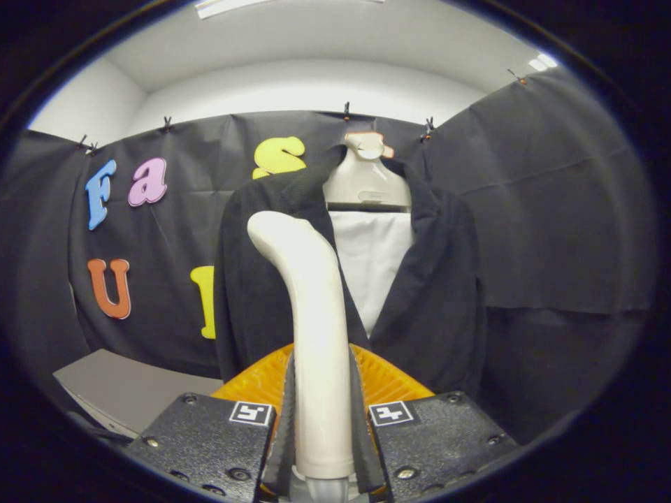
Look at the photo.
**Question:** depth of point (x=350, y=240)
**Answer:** 28.9 cm

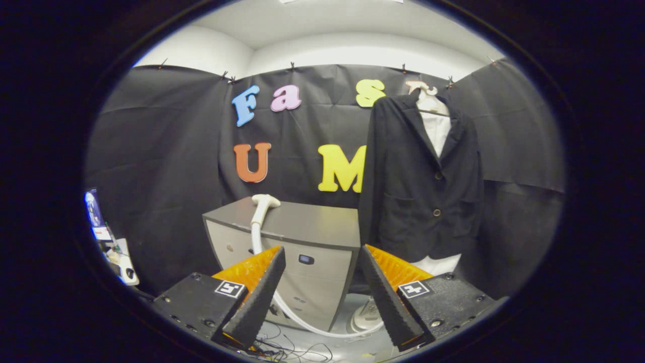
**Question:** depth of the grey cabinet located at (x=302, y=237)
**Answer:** 40.9 cm

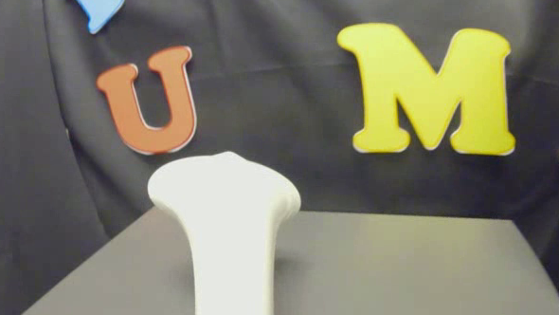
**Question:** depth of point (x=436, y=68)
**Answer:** 53.3 cm

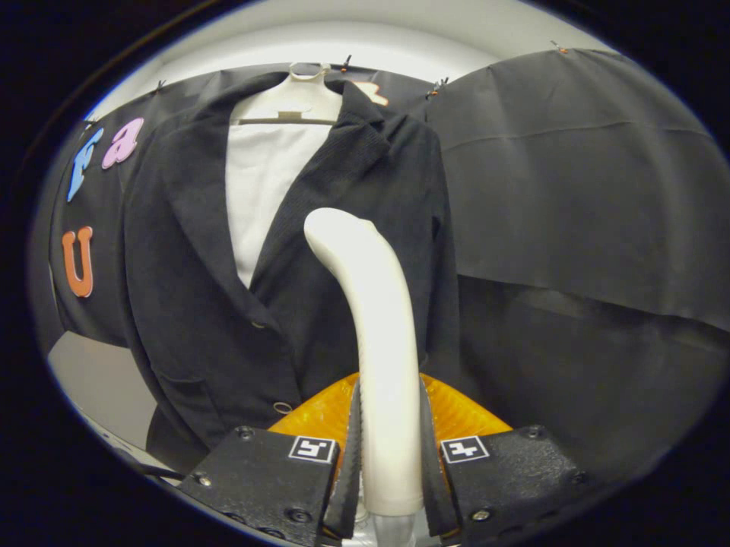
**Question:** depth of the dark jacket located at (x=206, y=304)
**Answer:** 19.0 cm

